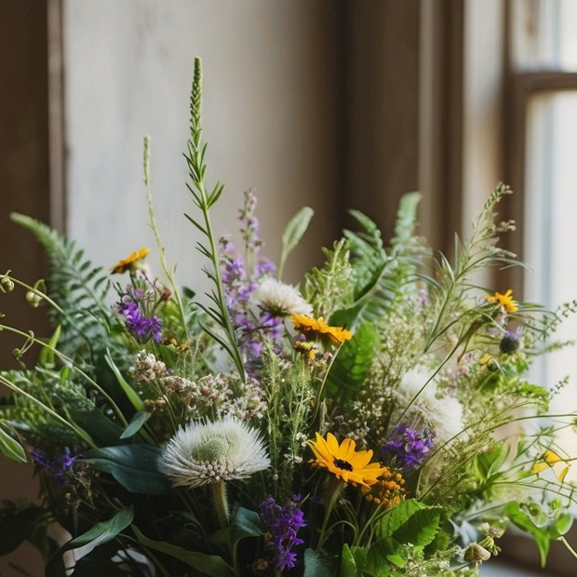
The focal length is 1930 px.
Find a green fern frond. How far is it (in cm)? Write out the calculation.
Location: (72, 285)
Endpoints: (25, 214), (90, 337)
Size in the image = sqrt((90 - 25)^2 + (337 - 214)^2) = 139 px
Actual size: about 7.9 cm
Distance from the camera = focal length * actual size / size in the image = 1930 * 7.9 / 139 = 109.7 cm
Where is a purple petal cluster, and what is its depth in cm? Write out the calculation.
Location: (247, 283)
Endpoints: (245, 194), (251, 362)
Size in the image = sqrt((251 - 245)^2 + (362 - 194)^2) = 168 px
Actual size: about 8.9 cm
Distance from the camera = focal length * actual size / size in the image = 1930 * 8.9 / 168 = 102.2 cm
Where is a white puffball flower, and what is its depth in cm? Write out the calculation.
Location: (212, 452)
Endpoints: (158, 461), (264, 445)
Size in the image = sqrt((264 - 158)^2 + (461 - 445)^2) = 107 px
Actual size: about 5.3 cm
Distance from the camera = focal length * actual size / size in the image = 1930 * 5.3 / 107 = 95.6 cm
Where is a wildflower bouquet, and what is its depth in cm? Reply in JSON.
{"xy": [277, 476], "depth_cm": 99.3}
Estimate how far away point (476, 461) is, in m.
1.020
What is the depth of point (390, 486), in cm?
96.0
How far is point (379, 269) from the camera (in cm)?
103.1
